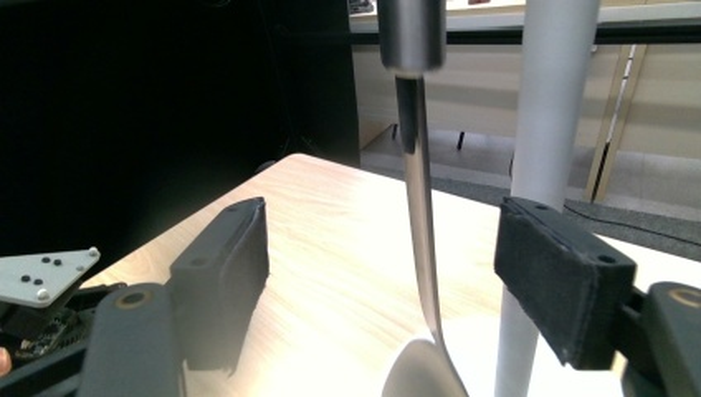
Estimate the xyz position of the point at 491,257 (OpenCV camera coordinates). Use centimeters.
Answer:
(16.6, 6.9, 41.9)

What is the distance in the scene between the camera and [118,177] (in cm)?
118.7

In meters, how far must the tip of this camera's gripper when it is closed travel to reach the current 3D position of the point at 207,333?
0.059

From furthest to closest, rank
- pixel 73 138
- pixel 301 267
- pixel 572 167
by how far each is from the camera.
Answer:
pixel 572 167, pixel 73 138, pixel 301 267

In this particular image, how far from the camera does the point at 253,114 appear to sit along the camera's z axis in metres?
1.567

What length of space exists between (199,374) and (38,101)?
104.3cm

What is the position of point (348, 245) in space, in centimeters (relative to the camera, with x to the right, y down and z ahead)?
(-0.2, 6.3, 47.9)

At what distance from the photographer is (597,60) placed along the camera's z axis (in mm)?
1179

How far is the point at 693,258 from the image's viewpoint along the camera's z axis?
112.7 cm

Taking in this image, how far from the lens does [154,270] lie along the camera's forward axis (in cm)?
50.5

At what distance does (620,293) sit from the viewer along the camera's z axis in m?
0.067

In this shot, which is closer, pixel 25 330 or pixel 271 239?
pixel 25 330

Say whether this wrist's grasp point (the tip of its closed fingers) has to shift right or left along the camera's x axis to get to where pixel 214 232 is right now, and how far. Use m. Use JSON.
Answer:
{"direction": "left", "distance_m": 0.040}

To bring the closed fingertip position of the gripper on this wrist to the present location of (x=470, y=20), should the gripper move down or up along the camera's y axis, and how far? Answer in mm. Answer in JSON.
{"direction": "up", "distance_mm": 556}

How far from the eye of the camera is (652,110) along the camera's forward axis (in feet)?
3.819

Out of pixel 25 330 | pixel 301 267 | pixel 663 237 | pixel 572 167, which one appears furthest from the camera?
pixel 572 167

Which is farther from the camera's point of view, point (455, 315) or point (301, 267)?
point (301, 267)

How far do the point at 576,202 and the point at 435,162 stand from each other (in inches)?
25.00

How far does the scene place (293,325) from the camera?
0.386 m

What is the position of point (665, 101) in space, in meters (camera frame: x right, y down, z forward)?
(1.003, -0.306, 1.134)

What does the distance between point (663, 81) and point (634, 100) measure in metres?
0.086

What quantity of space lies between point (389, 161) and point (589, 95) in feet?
3.029

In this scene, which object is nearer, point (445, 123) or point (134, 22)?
point (134, 22)

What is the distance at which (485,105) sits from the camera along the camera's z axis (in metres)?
1.442

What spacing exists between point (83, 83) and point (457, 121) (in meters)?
1.351

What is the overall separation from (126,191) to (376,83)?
113.1 cm

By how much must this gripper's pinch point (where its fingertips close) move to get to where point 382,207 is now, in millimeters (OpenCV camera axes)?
(40, 8, 422)
